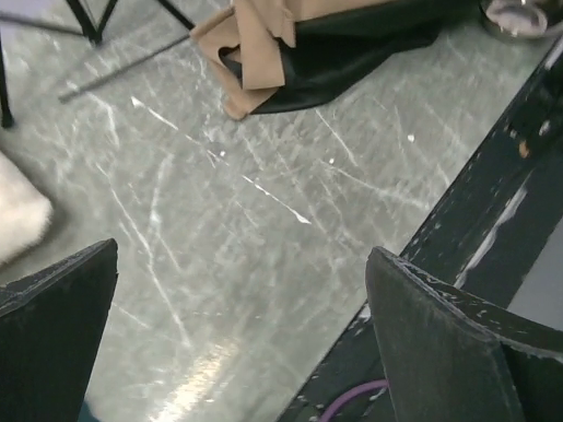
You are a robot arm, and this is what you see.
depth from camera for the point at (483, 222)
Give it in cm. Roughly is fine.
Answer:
51 cm.
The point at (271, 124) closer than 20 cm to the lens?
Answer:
No.
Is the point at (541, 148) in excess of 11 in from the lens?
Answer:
Yes.
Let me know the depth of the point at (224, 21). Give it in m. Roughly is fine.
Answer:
0.57 m.
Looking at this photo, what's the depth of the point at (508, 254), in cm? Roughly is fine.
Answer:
49 cm.
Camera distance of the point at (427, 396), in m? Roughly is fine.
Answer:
0.10 m.
